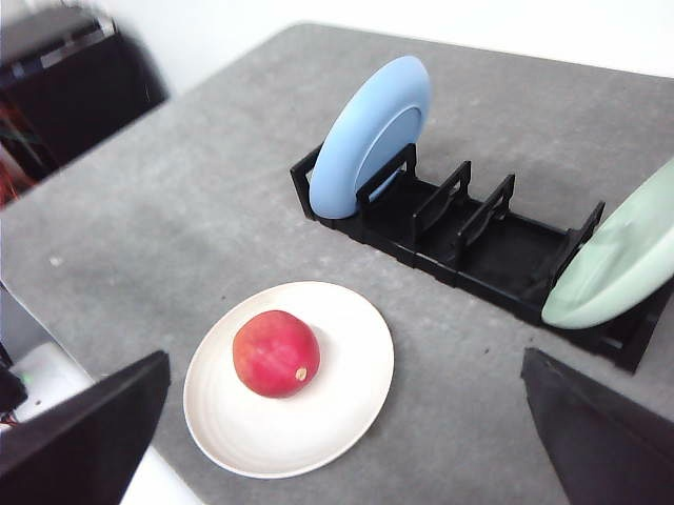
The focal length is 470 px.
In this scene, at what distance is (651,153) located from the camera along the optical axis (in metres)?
0.584

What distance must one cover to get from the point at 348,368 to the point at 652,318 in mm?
257

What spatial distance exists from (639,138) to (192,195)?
24.17 inches

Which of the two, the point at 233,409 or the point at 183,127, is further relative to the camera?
the point at 183,127

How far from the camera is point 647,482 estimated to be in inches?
2.96

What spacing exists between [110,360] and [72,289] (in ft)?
0.486

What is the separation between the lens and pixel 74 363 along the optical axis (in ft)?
1.759

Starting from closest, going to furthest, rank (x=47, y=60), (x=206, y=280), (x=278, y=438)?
1. (x=278, y=438)
2. (x=206, y=280)
3. (x=47, y=60)

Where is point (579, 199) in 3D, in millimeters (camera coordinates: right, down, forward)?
(271, -60, 555)

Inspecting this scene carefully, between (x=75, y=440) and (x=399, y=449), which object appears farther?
(x=399, y=449)

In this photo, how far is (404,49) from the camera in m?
0.899

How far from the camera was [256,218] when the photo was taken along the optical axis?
64.8cm

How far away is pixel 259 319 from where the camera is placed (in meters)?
0.440

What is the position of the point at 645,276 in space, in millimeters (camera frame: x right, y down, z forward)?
(192, 16, 307)

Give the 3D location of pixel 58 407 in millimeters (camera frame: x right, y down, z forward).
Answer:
(-53, 29, 89)

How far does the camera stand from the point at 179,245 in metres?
0.640

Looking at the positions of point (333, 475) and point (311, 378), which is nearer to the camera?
point (333, 475)

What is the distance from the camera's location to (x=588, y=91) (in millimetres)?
695

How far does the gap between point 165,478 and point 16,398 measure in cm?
21.3

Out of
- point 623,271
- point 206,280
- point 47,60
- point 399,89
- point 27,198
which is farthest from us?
point 47,60

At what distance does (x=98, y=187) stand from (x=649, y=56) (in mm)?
858

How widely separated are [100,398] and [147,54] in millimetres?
1900

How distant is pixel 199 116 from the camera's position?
878mm
